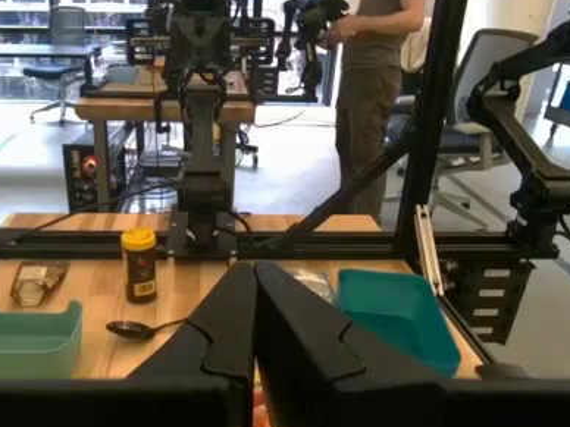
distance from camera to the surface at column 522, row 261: 92 cm
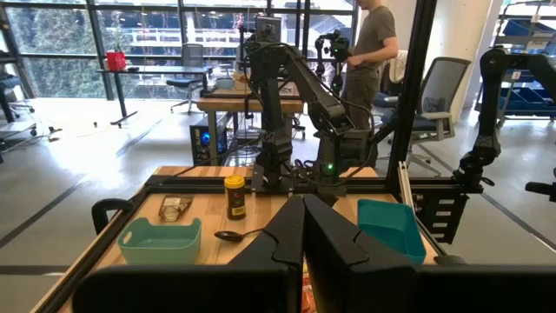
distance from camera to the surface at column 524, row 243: 194 cm
